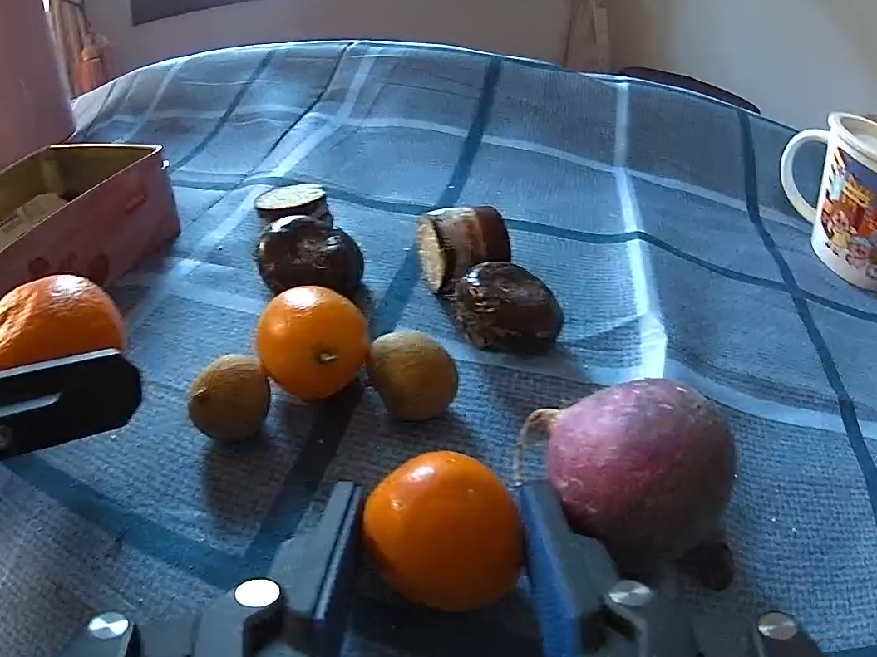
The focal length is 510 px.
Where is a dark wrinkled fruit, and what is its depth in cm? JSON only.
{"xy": [299, 250], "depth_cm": 18.6}
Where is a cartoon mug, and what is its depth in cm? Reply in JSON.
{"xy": [868, 232], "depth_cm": 22.6}
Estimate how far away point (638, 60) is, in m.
2.03
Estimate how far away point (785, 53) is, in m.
1.51
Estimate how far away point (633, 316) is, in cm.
19.7
